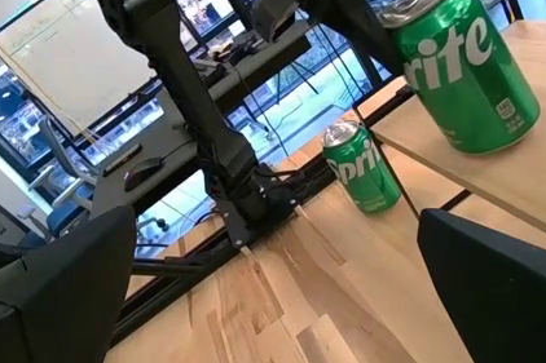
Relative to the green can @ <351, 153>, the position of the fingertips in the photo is lower.
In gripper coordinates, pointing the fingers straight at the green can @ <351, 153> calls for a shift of 11.3 centimetres right and 12.6 centimetres down.
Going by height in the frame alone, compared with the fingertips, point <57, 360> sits lower.
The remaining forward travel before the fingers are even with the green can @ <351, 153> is 38.3 centimetres.
